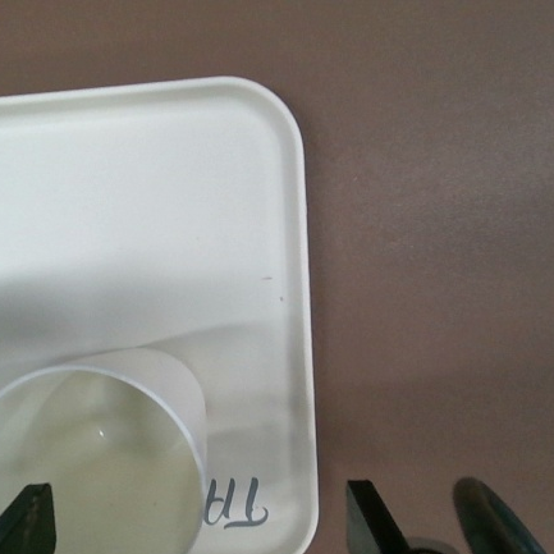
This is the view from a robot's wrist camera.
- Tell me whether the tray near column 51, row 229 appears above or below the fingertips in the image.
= Above.
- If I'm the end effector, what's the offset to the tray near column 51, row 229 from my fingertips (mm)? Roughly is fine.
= 71 to the left / 88 up / 73 forward
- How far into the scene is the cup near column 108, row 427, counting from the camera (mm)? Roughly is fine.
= 229
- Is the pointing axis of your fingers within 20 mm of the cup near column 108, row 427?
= No.
